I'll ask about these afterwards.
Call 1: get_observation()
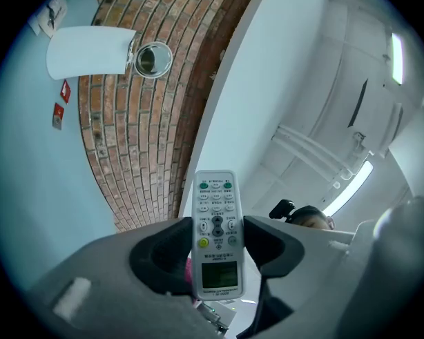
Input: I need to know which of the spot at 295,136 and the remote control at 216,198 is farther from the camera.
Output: the spot at 295,136
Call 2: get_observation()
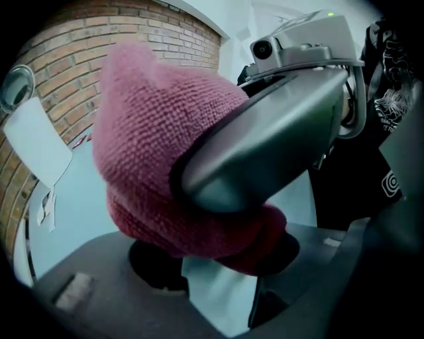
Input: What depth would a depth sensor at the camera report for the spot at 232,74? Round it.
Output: 46 inches
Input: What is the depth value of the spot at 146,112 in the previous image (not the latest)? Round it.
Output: 18 inches
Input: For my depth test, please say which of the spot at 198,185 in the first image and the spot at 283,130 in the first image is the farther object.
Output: the spot at 283,130 in the first image
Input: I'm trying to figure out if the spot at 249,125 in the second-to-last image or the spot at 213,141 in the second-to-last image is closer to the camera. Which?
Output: the spot at 213,141 in the second-to-last image
